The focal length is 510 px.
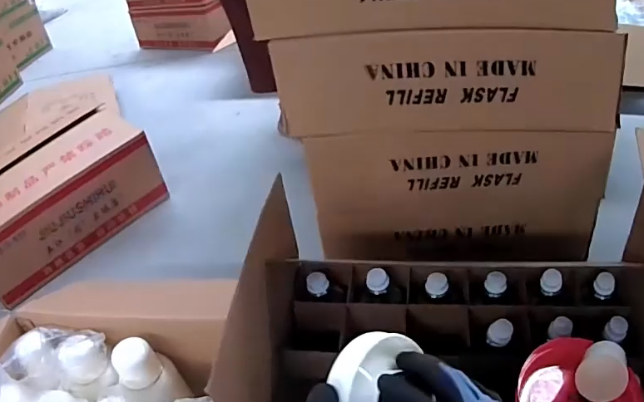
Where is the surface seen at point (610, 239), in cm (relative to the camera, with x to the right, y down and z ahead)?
(70.5, 8.2, 109.5)

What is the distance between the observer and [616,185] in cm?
102.0

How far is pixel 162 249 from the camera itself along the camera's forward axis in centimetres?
148.4

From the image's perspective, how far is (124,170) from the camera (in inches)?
60.76

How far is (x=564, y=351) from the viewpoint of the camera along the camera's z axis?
741 mm

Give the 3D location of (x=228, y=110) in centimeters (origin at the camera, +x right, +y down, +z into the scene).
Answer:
(-40.2, -39.6, 217.1)

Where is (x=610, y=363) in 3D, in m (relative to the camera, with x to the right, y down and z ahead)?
(0.443, 0.235, 0.656)

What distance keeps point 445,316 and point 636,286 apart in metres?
0.375

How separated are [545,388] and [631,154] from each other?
0.549 meters

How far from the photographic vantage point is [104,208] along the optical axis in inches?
60.39

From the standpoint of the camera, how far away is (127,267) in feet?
4.658

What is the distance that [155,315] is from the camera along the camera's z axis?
1039mm

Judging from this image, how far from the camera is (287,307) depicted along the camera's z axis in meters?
0.954

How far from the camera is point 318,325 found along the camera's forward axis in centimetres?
93.9
